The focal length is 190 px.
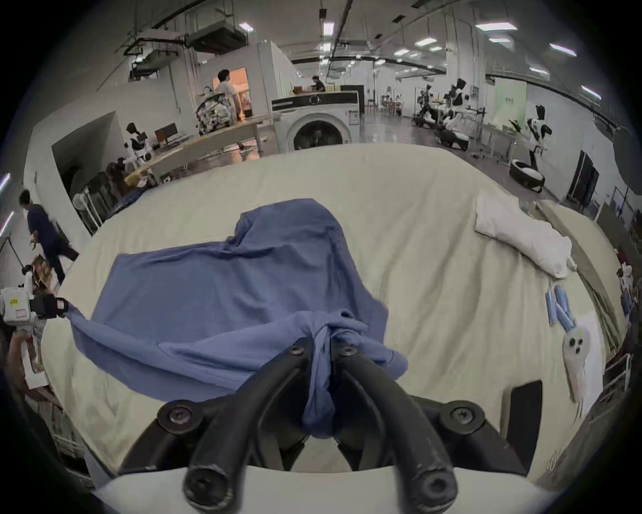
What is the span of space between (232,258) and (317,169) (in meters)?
0.393

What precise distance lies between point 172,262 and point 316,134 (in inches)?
49.36

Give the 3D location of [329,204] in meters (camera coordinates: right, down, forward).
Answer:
(0.018, -0.113, 0.402)

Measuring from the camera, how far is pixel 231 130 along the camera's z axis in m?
0.850

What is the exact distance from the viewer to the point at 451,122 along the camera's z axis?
2558 mm

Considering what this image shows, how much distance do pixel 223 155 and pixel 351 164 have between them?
4.239 m

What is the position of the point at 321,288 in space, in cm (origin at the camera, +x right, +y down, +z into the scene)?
(0.0, 4.2, 25.3)

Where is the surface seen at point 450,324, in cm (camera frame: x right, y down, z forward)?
(16.4, 8.5, 19.6)

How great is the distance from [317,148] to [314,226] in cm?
59.0

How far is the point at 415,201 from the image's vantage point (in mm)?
385

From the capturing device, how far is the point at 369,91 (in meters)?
4.870

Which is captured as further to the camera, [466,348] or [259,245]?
[259,245]

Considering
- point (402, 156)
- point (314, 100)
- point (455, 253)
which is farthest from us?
point (314, 100)

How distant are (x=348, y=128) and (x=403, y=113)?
660.7 centimetres

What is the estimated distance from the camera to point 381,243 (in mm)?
306

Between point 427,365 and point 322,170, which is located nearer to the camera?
point 427,365

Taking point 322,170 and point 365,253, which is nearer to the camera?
point 365,253

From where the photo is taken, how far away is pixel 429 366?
16.8 centimetres

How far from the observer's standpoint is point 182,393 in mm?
134

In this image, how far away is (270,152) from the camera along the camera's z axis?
1226mm

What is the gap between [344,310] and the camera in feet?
0.721

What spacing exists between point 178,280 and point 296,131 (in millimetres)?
1244

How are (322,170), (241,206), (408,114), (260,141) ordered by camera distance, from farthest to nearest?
(408,114) → (260,141) → (322,170) → (241,206)
